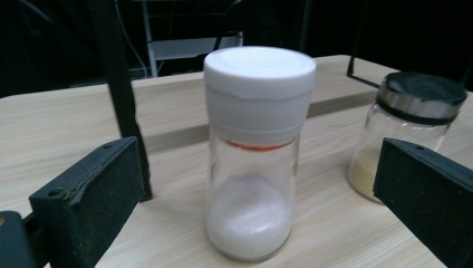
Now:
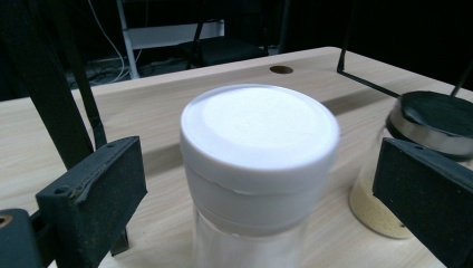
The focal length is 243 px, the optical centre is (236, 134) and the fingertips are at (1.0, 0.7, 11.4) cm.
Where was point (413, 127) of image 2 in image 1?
[395, 96]
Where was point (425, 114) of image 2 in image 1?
[406, 85]
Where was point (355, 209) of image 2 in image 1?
[351, 180]
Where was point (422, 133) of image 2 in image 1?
[404, 101]
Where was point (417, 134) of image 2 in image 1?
[400, 103]
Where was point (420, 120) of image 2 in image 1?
[400, 89]
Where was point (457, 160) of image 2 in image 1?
[436, 123]
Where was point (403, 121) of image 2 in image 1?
[387, 92]
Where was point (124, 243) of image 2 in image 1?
[148, 195]
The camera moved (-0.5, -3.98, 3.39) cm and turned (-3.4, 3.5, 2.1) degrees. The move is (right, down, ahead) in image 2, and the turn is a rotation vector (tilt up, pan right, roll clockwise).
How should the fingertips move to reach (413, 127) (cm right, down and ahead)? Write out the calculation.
In image 1: (395, 96)
Lens distortion: small
Without the rotation = (395, 96) rotated by (3.4, -3.5, -2.1) degrees = (375, 77)
Shift in y = 77 − 127 = -50 px
Pixels from centre = 77 − 134 = -57 px
Depth = (focal length × move down − pixels from centre × move ahead) / shift = (243 × (-3.98) − (-57) × 3.39) / (-50) = (-967.14 − (-193.23)) / (-50) = -773.91 / (-50) = 15.5 cm
Right of the camera = (x − centre x) × depth / focal length = (413 − 236) × 15.5 / 243 = 11.3 cm
Down from the camera = (y − centre y) × depth / focal length = (127 − 134) × 15.5 / 243 = -0.4 cm
Offset = (right, down, depth) − fingertips = (11.3, -0.4, 15.5) − (1.0, 0.7, 11.4) = (10.3, -1.1, 4.1) cm
Would the fingertips close on that exact spot? no
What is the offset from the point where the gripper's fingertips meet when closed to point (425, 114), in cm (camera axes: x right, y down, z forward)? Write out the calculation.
In image 1: (406, 85)
Lens distortion: small
Without the rotation = (406, 85) rotated by (3.4, -3.5, -2.1) degrees = (385, 66)
Shift in y = 66 − 114 = -48 px
Pixels from centre = 66 − 134 = -68 px
Depth = (focal length × move down − pixels from centre × move ahead) / shift = (243 × (-3.98) − (-68) × 3.39) / (-48) = (-967.14 − (-230.52)) / (-48) = -736.62 / (-48) = 15.3 cm
Right of the camera ≈ 12.1 cm
Down from the camera ≈ -1.3 cm
Offset = (right, down, depth) − fingertips = (12.1, -1.3, 15.3) − (1.0, 0.7, 11.4) = (11.1, -2.0, 3.9) cm
Would the fingertips close on that exact spot? no
